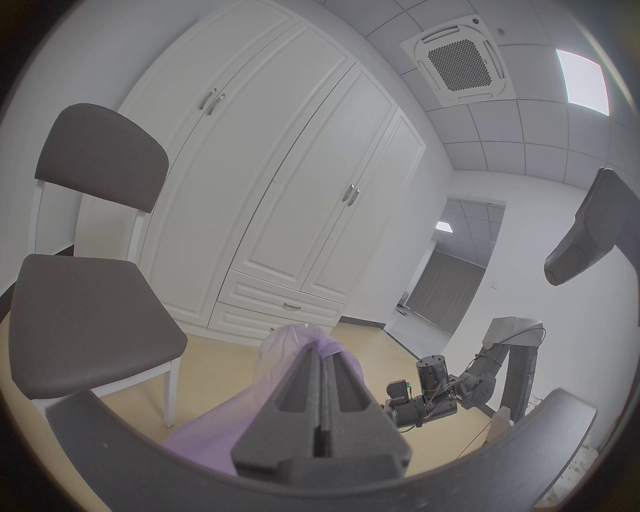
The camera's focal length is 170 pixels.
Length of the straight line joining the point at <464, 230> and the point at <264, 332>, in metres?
5.22 metres

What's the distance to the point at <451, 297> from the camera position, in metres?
5.48 metres

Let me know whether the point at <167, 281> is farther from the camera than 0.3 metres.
yes

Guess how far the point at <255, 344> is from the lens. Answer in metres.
0.95 metres

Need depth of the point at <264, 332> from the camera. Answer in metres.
0.93 metres

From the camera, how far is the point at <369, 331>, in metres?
2.19 metres

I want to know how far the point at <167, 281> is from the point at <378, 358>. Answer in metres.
1.83 metres

